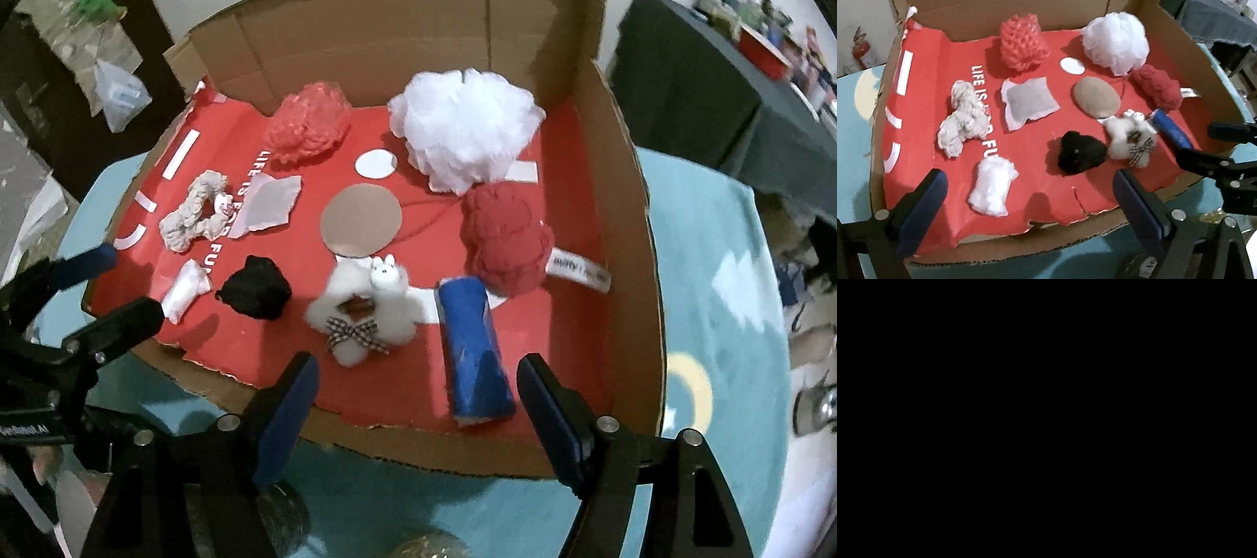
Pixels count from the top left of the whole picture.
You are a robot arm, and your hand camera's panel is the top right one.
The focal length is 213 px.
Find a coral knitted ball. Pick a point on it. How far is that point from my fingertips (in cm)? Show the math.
Where the fingertips would meet: pixel (1029, 166), depth ≈ 13.1 cm
Coral knitted ball: pixel (1024, 46), depth ≈ 21.0 cm
Forward = object depth - fingertip depth = 21.0 - 13.1 = 7.9 cm
Right of the fingertips ≈ -0.5 cm
Down from the fingertips ≈ -10.1 cm
Total distance = √(forward² + right² + down²) = √(7.9² + (-0.5)² + (-10.1)²) = 12.8 cm
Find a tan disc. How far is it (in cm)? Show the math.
Pixel: (1097, 98)
Edges: (1079, 80), (1113, 115)
Size in pixels = √((1113 - 1079)² + (115 - 80)²) = 49 px
Actual size ≈ 5.3 cm
Depth = focal length · actual size / size in pixels = 213 · 5.3 / 49 = 23.0 cm
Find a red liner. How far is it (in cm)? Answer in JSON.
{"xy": [918, 86], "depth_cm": 19.3}
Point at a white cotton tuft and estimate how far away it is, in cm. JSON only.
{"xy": [993, 191], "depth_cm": 15.1}
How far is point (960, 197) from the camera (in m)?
0.16
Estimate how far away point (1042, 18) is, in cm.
28.2
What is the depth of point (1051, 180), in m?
0.18
